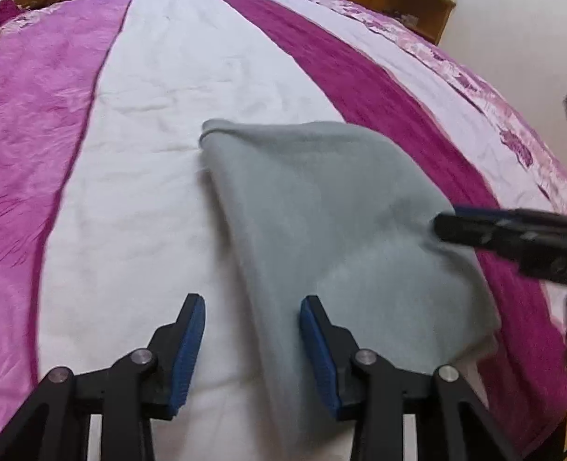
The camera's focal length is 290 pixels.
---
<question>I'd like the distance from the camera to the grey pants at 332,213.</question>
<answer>16.8 cm</answer>
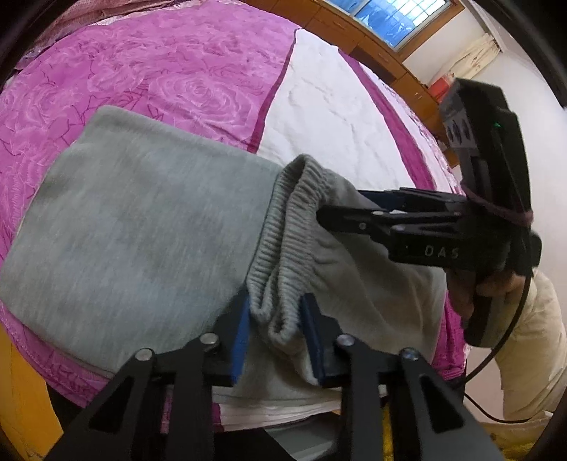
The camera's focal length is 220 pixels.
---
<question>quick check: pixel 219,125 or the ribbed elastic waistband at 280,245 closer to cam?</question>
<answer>the ribbed elastic waistband at 280,245</answer>
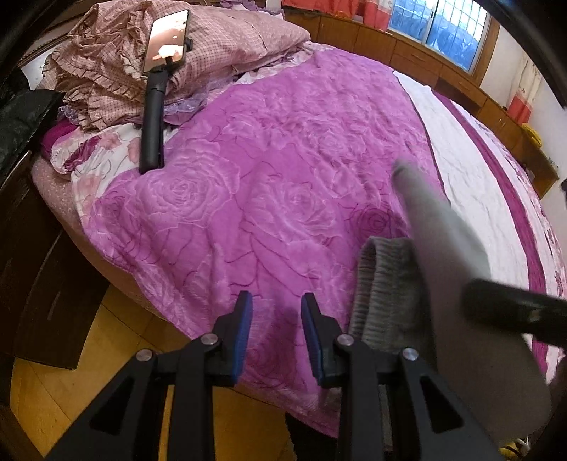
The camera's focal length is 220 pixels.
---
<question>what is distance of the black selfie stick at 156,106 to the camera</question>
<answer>20.7 cm</answer>
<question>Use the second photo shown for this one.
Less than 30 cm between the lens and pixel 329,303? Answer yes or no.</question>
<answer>yes</answer>
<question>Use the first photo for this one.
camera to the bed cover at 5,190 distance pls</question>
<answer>16.1 cm</answer>
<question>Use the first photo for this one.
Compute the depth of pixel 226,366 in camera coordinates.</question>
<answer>13.6 cm</answer>
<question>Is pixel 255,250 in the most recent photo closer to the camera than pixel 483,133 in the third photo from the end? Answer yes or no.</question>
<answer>yes</answer>
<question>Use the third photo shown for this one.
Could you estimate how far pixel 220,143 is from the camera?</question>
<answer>21.5 cm</answer>
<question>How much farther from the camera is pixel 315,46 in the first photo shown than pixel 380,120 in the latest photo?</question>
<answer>9.4 cm</answer>
